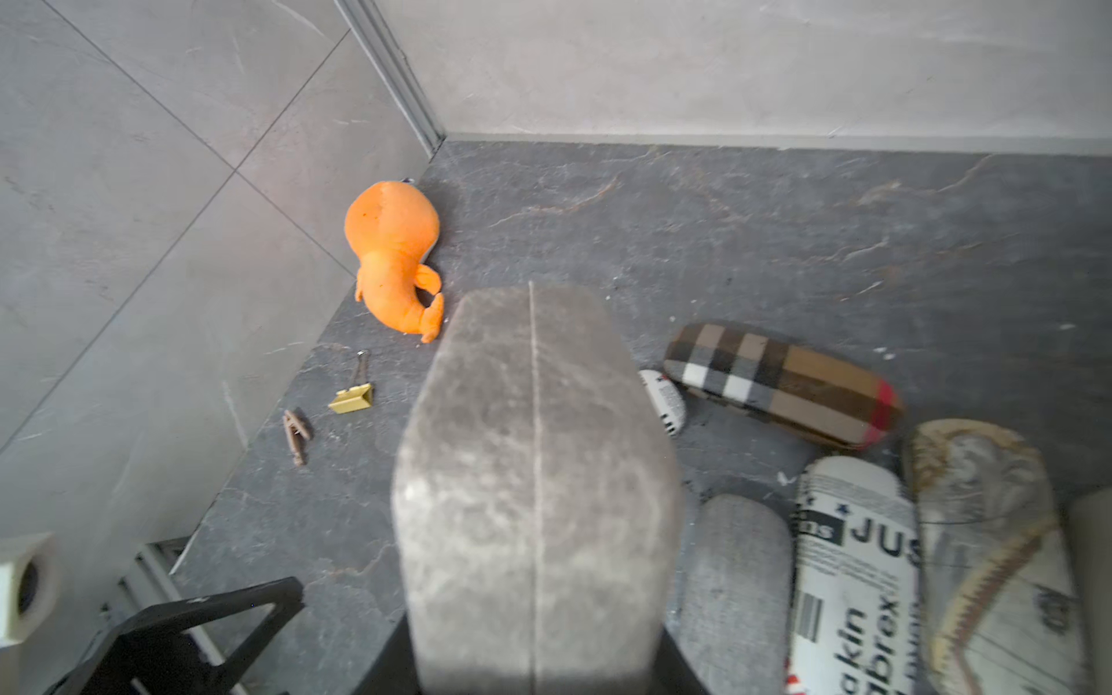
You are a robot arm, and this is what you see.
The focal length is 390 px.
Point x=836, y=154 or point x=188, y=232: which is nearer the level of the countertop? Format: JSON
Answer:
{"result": "point x=836, y=154"}
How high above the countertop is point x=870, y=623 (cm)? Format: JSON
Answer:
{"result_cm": 3.4}
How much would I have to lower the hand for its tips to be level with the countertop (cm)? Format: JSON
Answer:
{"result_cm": 25.8}
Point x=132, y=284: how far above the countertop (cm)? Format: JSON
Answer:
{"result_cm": 17.6}
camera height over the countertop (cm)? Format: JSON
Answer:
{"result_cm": 36.0}
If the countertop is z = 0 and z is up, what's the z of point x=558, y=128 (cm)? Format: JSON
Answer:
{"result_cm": 0.0}
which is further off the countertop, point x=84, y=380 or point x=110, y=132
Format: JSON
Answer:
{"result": "point x=110, y=132"}
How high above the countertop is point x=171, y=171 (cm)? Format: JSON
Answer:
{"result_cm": 21.2}
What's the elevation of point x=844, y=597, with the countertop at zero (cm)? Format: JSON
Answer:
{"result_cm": 3.7}
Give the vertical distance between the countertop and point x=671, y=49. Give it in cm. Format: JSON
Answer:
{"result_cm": 8.3}
